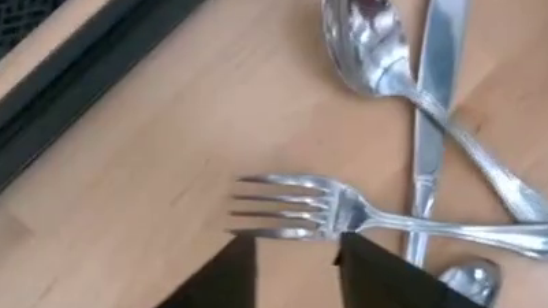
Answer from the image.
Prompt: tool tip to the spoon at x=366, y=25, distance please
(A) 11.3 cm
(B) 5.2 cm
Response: (A)

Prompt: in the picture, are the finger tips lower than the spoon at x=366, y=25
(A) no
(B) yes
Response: (B)

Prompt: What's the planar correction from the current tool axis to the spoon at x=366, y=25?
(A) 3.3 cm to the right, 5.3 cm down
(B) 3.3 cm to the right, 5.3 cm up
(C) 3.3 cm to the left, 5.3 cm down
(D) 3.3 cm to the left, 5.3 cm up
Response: (B)

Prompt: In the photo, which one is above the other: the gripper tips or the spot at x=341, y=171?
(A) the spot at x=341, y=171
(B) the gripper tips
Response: (A)

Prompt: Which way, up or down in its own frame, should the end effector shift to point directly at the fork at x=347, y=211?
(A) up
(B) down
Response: (B)

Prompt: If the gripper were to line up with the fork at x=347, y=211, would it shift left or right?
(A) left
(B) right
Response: (B)

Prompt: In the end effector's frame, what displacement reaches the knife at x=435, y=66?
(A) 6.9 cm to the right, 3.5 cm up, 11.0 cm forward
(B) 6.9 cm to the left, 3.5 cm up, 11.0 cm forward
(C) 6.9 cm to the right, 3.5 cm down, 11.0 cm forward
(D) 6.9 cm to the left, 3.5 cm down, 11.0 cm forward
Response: (A)

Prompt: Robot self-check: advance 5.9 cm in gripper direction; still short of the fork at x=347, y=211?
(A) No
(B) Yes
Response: (B)

